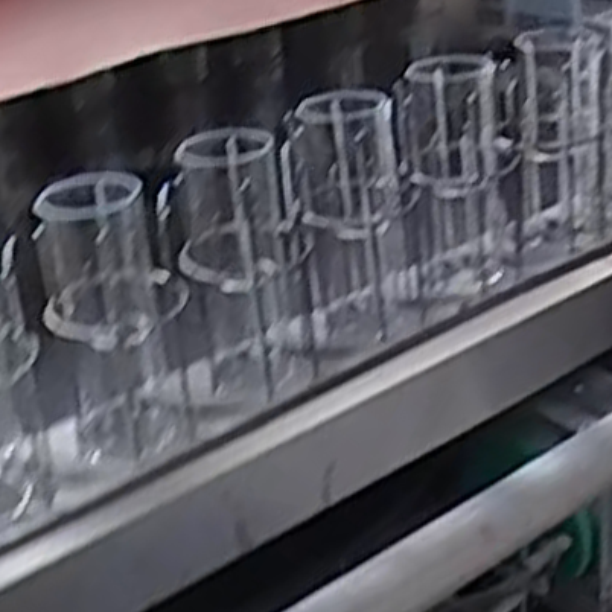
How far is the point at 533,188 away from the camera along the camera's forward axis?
110.4 cm

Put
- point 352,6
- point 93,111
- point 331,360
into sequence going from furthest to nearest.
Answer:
point 352,6
point 93,111
point 331,360

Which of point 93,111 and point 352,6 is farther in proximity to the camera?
point 352,6

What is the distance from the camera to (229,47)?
1.31 meters

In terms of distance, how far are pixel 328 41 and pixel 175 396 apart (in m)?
0.67

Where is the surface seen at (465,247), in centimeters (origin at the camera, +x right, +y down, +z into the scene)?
(13.9, -5.2, 105.4)

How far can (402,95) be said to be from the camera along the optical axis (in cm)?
97.8

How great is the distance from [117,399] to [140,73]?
1.684ft

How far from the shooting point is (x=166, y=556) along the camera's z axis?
104.5 centimetres

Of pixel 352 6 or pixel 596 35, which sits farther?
pixel 352 6

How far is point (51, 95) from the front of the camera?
1.20m

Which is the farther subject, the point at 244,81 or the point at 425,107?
the point at 244,81

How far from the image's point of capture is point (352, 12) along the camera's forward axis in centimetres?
141.0

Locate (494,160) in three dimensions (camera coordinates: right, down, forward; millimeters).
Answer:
(160, -124, 1017)

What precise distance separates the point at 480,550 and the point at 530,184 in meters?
0.33

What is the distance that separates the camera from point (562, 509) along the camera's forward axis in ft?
3.43

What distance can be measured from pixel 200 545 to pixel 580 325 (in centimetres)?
61.8

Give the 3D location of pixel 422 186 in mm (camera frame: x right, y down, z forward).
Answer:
(95, -98, 972)

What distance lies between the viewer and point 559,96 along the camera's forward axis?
1.08 metres

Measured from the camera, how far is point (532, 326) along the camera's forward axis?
4.744 feet

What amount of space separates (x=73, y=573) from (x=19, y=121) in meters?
0.46

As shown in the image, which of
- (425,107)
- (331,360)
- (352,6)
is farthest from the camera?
(352,6)

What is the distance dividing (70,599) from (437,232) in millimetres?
445
